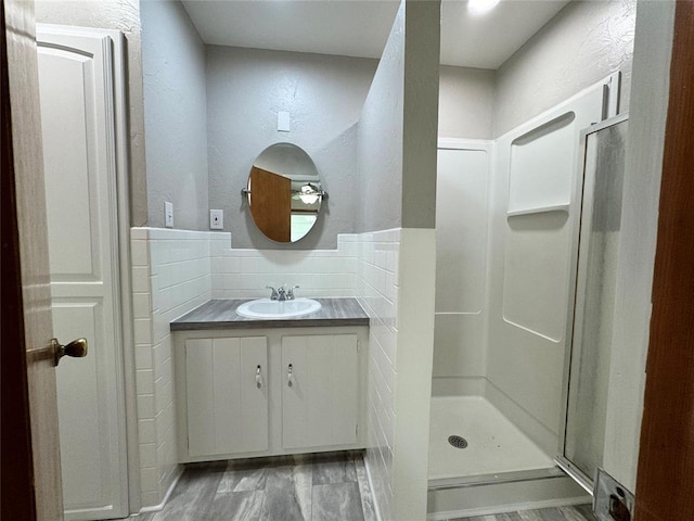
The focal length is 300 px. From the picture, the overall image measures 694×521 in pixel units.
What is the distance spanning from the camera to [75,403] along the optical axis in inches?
48.0

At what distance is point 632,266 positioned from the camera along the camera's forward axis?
316 millimetres

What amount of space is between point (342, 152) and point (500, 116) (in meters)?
1.14

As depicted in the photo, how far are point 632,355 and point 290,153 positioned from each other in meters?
1.99

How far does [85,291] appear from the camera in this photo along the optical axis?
3.89ft

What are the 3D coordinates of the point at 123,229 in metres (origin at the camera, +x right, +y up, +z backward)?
(-0.91, 0.13, -1.20)

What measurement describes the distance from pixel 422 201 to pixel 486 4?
1.29 m

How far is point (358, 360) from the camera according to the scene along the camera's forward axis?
158 cm

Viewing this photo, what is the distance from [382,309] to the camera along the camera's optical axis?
1.30 metres

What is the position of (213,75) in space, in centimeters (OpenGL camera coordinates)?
(-85, 117, -188)

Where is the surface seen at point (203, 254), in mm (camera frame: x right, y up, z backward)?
(-894, 37, -1842)

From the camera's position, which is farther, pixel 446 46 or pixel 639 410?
pixel 446 46

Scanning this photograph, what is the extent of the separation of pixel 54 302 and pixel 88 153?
601mm

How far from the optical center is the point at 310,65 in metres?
1.95

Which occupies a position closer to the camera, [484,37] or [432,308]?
[432,308]

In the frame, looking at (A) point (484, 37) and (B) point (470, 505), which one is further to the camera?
(A) point (484, 37)

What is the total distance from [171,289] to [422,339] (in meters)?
1.19

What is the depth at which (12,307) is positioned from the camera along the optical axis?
382 mm

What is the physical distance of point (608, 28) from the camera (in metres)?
1.32

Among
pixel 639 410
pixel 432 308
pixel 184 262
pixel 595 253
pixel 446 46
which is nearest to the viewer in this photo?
pixel 639 410

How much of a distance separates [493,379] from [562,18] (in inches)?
86.1

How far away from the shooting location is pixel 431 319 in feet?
3.47

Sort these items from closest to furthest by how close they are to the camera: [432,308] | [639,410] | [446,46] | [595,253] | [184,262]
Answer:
[639,410]
[432,308]
[595,253]
[184,262]
[446,46]
